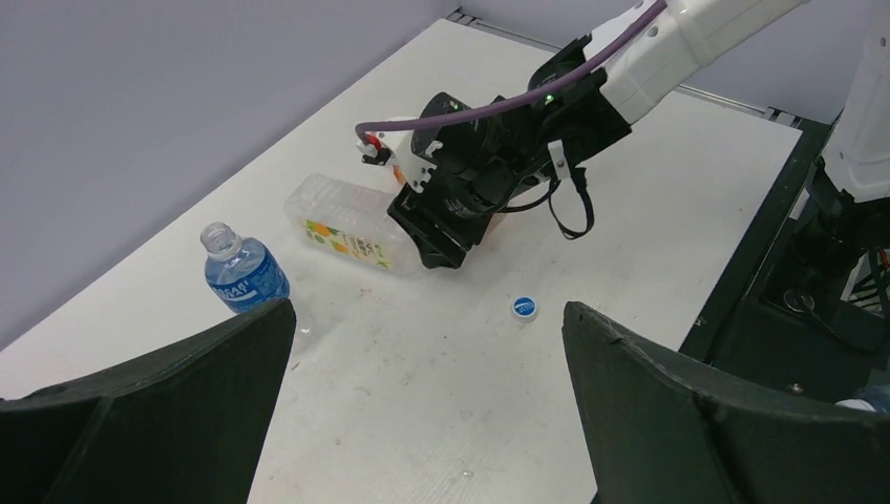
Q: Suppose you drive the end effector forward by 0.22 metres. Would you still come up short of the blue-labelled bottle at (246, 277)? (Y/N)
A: N
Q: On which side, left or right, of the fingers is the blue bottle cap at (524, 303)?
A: right
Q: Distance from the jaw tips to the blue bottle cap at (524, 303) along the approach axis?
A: 222 millimetres
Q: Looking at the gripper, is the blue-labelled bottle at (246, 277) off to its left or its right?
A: left
